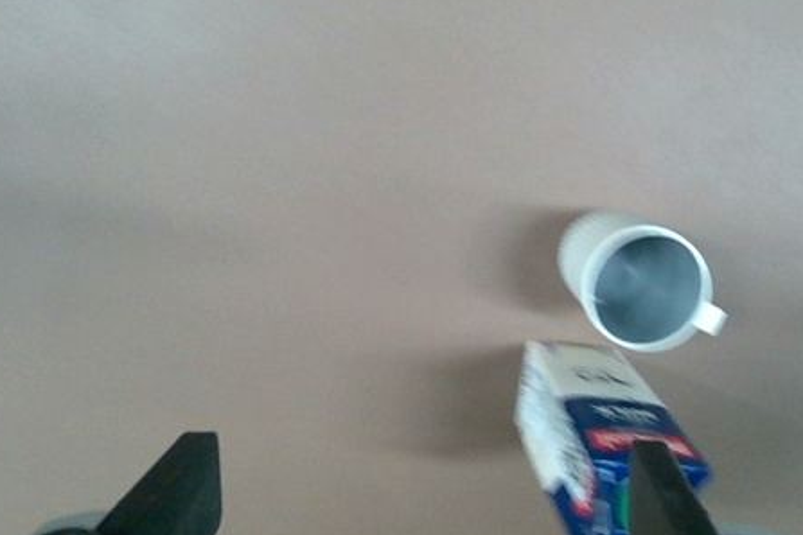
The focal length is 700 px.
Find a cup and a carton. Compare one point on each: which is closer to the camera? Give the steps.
Cup: pixel (636, 277), depth ≈ 54.9 cm
Carton: pixel (584, 404), depth ≈ 43.7 cm
Depths: 43.7 < 54.9
Closer to the camera: carton
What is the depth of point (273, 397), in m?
0.545
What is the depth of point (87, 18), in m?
0.492
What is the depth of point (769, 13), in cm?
53.0
